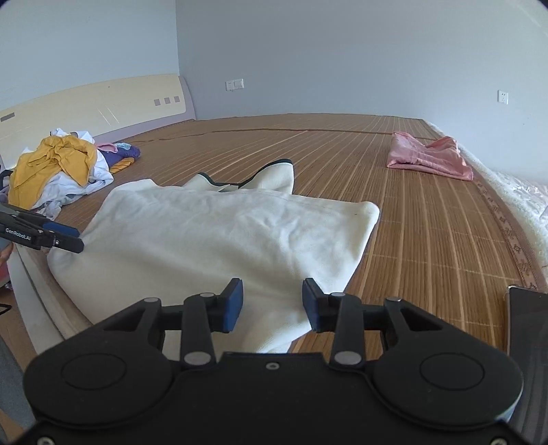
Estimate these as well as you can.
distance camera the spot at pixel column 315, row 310 Its depth is about 9.7 centimeters.
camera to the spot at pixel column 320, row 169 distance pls Close to 43.0 centimeters.
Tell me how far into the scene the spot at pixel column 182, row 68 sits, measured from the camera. Close to 204.0 centimeters.
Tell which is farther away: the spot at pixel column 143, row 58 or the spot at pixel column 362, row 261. The spot at pixel column 143, row 58 is deeper.
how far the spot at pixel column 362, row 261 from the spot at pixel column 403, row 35 About 180.1 centimeters, straight-line.
